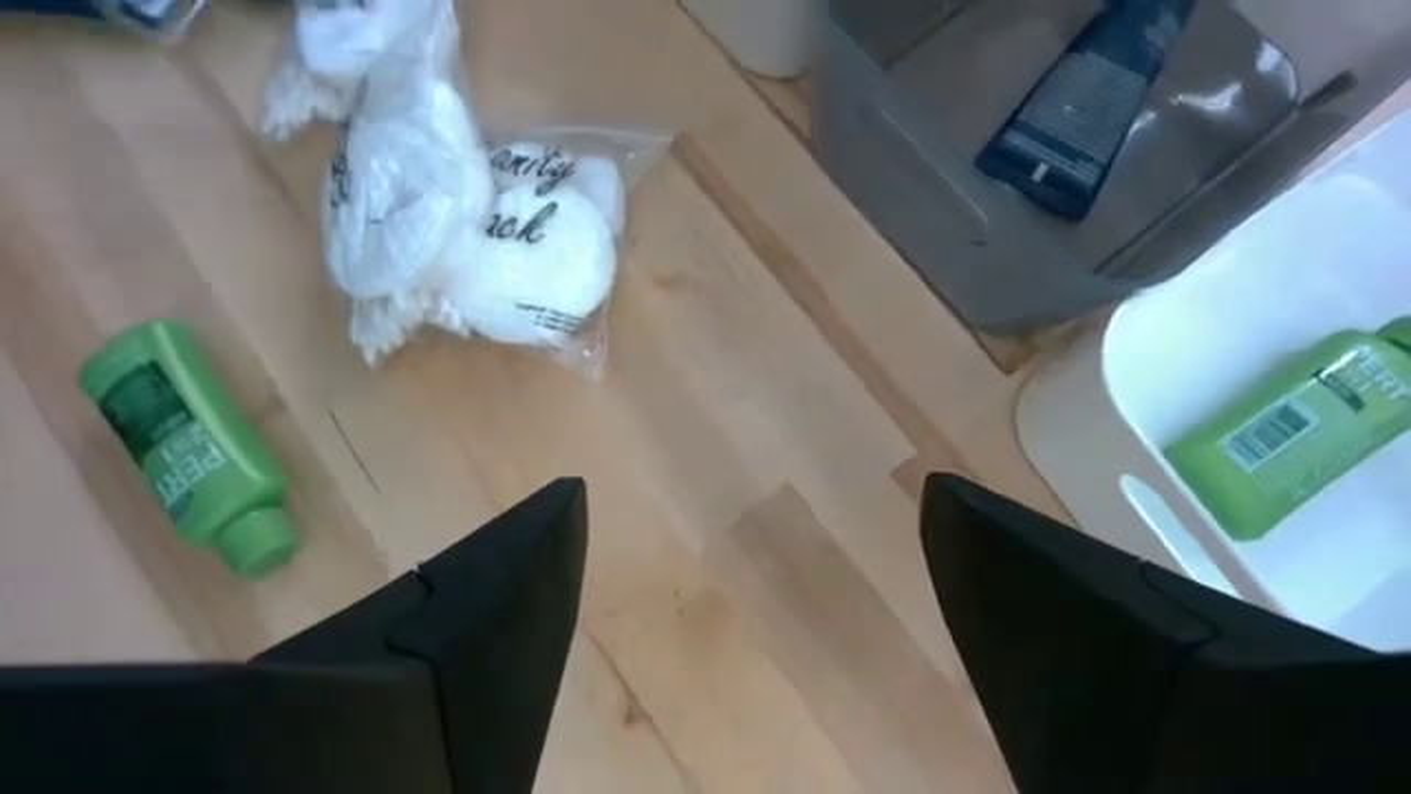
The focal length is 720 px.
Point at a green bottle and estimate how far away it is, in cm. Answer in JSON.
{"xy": [148, 382], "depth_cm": 24.6}
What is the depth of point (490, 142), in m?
0.290
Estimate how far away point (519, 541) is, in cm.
8.3
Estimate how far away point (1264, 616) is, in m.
0.066
